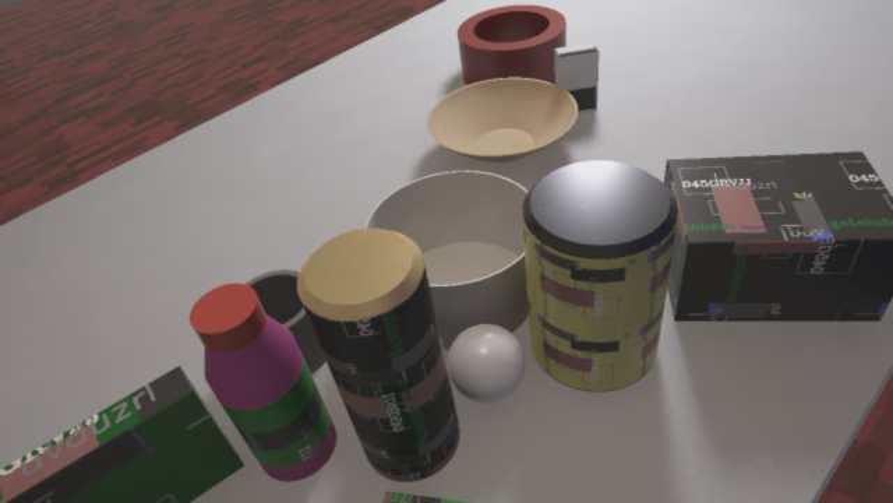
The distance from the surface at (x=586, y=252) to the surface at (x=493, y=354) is 0.082 meters.
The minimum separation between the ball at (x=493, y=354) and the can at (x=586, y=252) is 0.009 meters.
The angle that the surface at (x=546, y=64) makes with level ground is 90 degrees.
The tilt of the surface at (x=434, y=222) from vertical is 6 degrees.
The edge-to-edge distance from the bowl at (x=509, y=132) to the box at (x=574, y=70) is 0.005 meters.
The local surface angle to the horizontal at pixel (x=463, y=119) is 39 degrees.
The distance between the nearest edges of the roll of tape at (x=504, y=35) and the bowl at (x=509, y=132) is 0.028 meters.
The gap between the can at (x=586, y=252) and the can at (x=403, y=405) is 0.058 meters.
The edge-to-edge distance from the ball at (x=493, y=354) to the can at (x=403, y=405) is 0.006 meters.
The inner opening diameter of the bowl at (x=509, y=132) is 0.122 meters.
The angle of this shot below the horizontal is 42 degrees.
